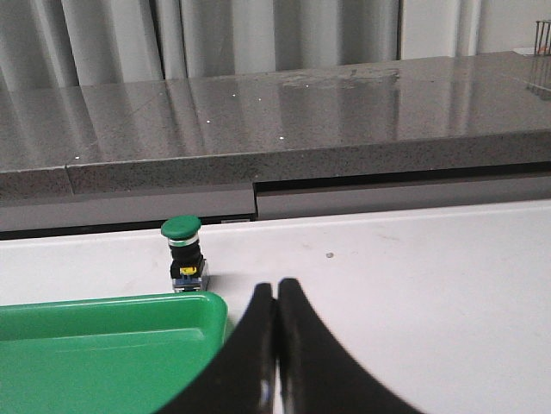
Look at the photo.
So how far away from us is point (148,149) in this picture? 557 mm.
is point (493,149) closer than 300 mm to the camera No.
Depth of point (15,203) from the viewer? 553 mm.
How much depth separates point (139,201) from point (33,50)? 545 mm.
